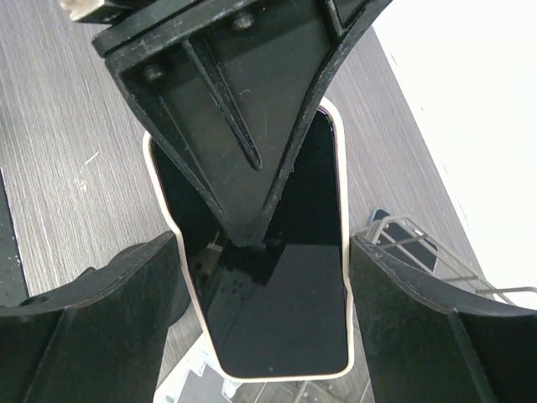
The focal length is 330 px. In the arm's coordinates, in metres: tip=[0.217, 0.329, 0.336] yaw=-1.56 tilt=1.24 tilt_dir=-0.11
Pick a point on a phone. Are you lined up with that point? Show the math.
Phone: pixel (273, 298)
Where the gripper would land, going straight down: (263, 240)
Offset right in the picture ≈ 0.008 m
Offset up in the picture ≈ -0.025 m
Picture right, in the arm's axes = (cos(yaw), sin(yaw)) = (cos(-1.56), sin(-1.56)) = (0.011, -1.000)
Picture up, in the arm's axes = (-sin(yaw), cos(yaw)) = (1.000, 0.011)
Move = offset right * picture right + offset up * picture up = 0.008 * (0.011, -1.000) + (-0.025) * (1.000, 0.011) = (-0.025, -0.008) m
Target = tip + move = (0.217, 0.329) + (-0.025, -0.008) = (0.192, 0.321) m
Length of the move = sqrt((-0.025)^2 + (-0.008)^2) = 0.026 m
Lined up (within 0.02 m)? 0.026 >= 0.02, so no
